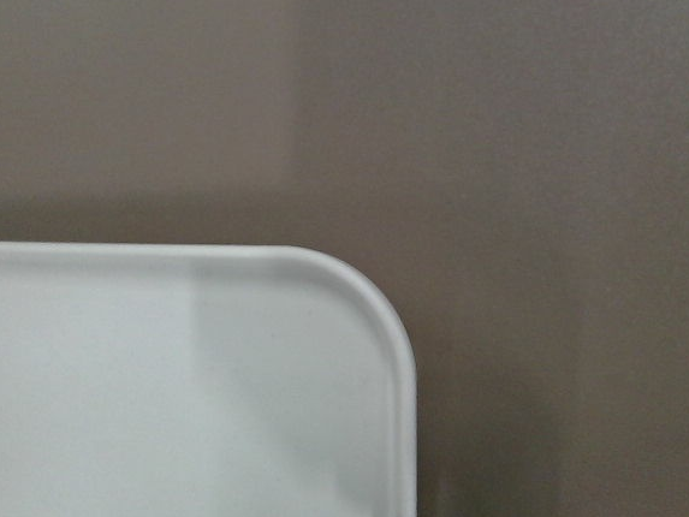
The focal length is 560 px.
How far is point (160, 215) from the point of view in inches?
7.63

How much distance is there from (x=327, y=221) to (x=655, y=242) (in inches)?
3.61

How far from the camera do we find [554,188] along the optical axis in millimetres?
149

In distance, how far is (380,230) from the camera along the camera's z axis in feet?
0.549

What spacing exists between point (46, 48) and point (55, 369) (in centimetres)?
11.8

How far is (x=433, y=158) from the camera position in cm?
16.0

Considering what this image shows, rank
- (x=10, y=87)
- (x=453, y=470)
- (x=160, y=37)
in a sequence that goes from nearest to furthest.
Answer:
(x=453, y=470), (x=160, y=37), (x=10, y=87)

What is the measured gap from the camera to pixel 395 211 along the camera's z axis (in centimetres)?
16.5

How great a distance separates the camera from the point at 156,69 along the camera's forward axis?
190 millimetres

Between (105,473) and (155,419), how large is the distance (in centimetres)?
2.4

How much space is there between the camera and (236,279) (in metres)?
0.158

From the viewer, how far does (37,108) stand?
0.209 meters

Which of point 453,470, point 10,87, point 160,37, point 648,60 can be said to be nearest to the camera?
point 648,60

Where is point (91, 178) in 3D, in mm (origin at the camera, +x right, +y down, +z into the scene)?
(-91, -29, 203)

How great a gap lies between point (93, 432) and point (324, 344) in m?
0.076

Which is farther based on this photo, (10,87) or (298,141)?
(10,87)

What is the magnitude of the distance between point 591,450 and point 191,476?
112 mm

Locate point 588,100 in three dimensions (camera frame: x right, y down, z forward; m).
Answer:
(0.064, -0.042, 0.145)

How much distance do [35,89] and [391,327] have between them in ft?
0.535

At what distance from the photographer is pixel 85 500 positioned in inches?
6.61

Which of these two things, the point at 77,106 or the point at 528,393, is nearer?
the point at 528,393

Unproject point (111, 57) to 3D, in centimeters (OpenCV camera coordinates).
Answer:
(-8.1, -7.0, 19.6)

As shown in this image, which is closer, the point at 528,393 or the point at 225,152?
the point at 528,393
